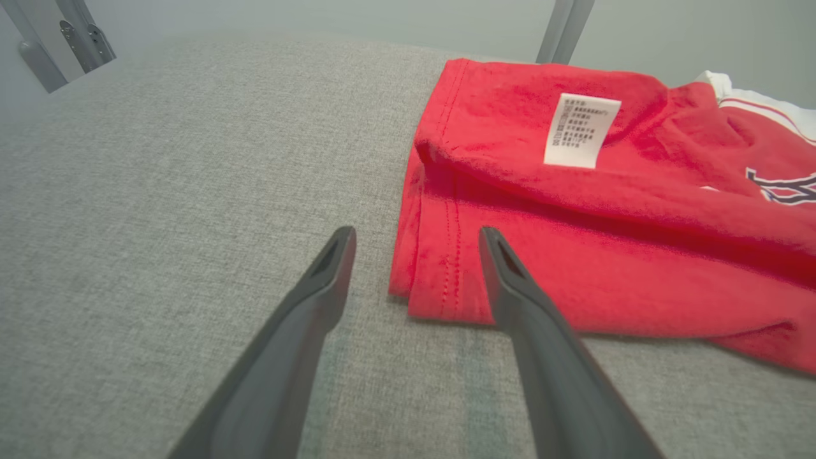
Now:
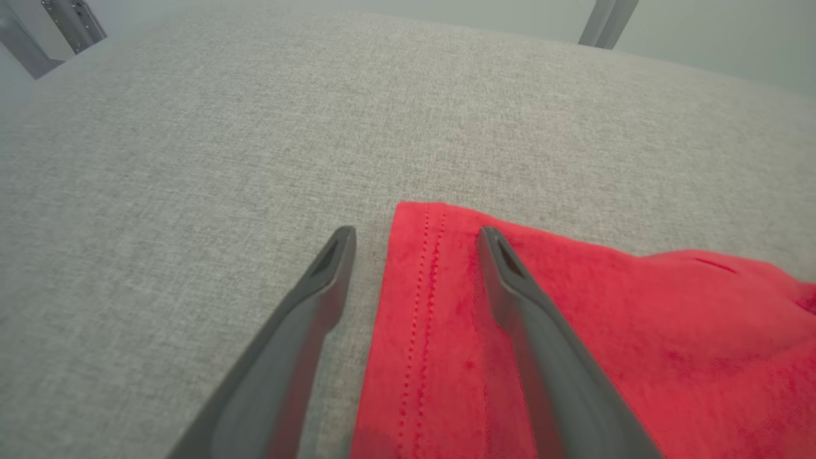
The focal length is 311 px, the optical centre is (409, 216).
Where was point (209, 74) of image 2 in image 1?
[222, 70]
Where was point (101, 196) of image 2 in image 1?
[146, 137]
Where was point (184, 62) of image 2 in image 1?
[202, 63]
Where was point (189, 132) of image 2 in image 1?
[208, 103]
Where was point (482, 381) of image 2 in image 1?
[394, 225]
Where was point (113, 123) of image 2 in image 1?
[150, 98]
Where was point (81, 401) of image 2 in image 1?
[134, 237]
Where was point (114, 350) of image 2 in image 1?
[158, 212]
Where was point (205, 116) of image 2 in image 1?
[219, 94]
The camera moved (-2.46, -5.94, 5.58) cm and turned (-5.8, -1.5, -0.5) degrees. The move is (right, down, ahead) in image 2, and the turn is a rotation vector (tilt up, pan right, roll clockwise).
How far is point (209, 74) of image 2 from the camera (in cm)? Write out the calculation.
Same point in image 1: (222, 70)
Lens distortion: small
Without the rotation = (222, 70) rotated by (5.8, 1.5, 0.5) degrees = (224, 31)
Shift in y = 31 - 74 = -43 px
Pixels from centre = 31 - 216 = -185 px
Depth = (focal length * move down - pixels from centre * move ahead) / shift = (311 * (-5.94) - (-185) * 5.58) / (-43) = (-1847.34 - (-1032.3)) / (-43) = -815.04 / (-43) = 19.0 cm
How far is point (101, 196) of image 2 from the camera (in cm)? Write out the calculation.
Same point in image 1: (146, 137)
Lens distortion: too large to triangulate
Depth ≈ 12.6 cm
